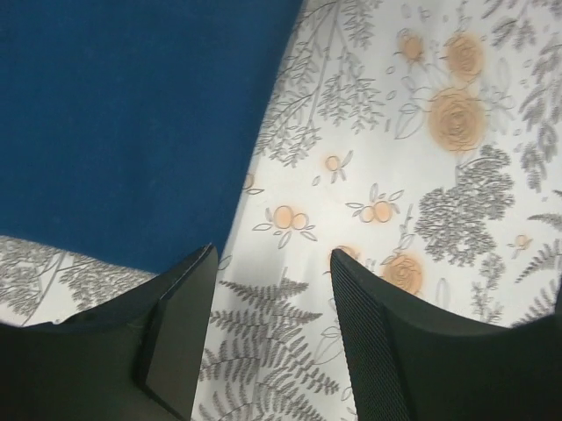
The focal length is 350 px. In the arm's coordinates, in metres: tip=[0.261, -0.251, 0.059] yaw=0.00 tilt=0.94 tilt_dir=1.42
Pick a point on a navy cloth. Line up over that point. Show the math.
Navy cloth: at (135, 100)
Spot straight below the gripper: (255, 249)
Offset right in the picture: about -0.064 m
Offset up in the picture: about 0.077 m
Picture right, in the arm's axes = (cos(yaw), sin(yaw)) = (cos(0.00), sin(0.00)) = (1.000, 0.000)
Picture up, in the arm's axes = (-sin(yaw), cos(yaw)) = (0.000, 1.000)
Move = offset right * picture right + offset up * picture up = -0.064 * (1.000, 0.000) + 0.077 * (0.000, 1.000) = (-0.064, 0.077) m
New position = tip + move = (0.261, -0.251) + (-0.064, 0.077) = (0.197, -0.174) m
Length of the move = sqrt((-0.064)^2 + 0.077^2) = 0.100 m
Already lined up (within 0.02 m)? 0.100 >= 0.02, so no
